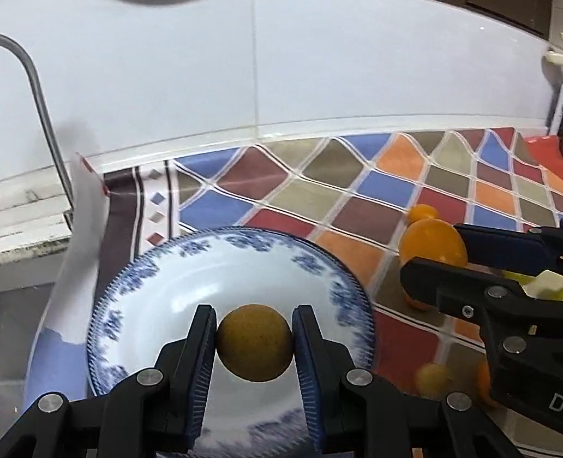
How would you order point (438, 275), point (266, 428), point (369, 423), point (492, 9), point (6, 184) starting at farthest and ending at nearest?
point (492, 9), point (6, 184), point (266, 428), point (438, 275), point (369, 423)

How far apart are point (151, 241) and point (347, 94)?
1.024 feet

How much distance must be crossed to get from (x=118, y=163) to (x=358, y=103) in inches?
12.90

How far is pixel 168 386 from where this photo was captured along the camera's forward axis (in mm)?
74

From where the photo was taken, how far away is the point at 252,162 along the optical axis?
0.40 m

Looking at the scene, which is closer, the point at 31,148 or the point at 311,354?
the point at 311,354

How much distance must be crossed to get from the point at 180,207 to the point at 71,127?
0.555ft

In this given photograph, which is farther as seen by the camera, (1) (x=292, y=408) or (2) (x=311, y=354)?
(1) (x=292, y=408)

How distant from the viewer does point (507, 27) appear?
42.2cm

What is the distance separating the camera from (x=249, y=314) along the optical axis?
0.359 ft

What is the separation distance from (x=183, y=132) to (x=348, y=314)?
285 millimetres

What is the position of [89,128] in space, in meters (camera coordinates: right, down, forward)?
(-0.225, -0.120, 0.337)

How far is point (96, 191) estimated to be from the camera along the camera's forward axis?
12.98 inches

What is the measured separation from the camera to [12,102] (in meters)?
0.28

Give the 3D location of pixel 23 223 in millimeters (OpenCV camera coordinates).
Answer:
(-338, -7, 345)

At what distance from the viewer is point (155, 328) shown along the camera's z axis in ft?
0.79

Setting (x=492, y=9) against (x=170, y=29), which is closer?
(x=170, y=29)

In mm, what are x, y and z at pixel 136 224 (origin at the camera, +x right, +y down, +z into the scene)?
(-159, -5, 345)

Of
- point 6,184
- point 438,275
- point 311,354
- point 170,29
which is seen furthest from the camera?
point 6,184

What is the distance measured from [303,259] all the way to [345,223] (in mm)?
83

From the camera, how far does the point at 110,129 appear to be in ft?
1.14

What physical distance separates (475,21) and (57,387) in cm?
70.4

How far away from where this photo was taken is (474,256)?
0.15m
